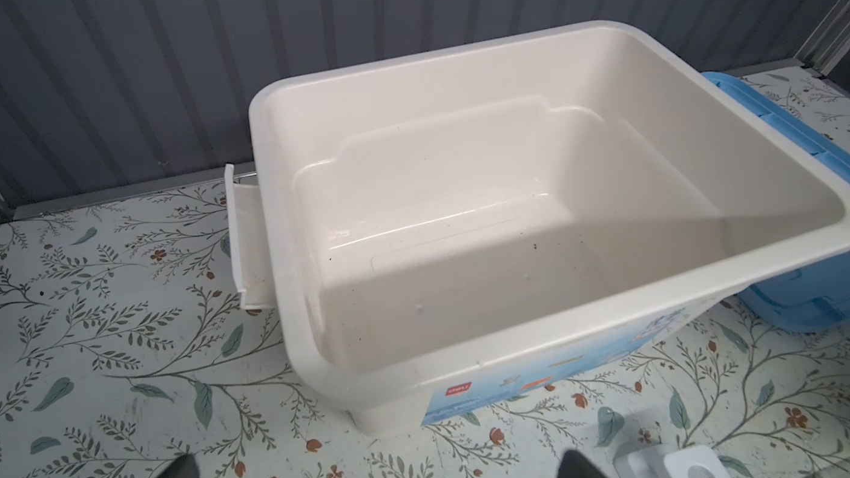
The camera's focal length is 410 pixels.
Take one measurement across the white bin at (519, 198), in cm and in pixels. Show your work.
Real size ≈ 34.4 cm
Opposite edges: (240, 290), (757, 118)
Size in pixels = √((757 − 240)² + (290 − 118)²) = 545 px
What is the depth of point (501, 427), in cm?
32.5
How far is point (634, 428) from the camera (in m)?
0.322
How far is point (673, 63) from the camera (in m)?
0.311
